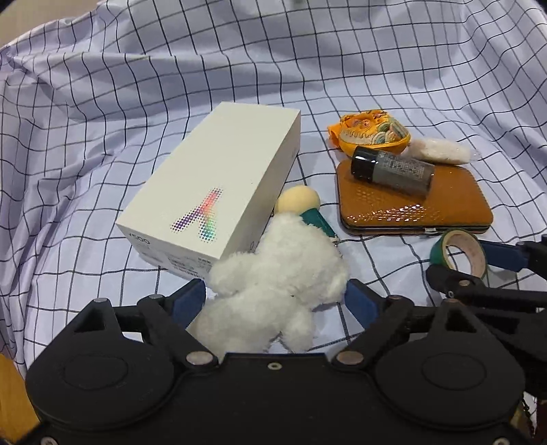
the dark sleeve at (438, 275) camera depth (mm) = Dark sleeve not found.
plush pixel = (274, 284)
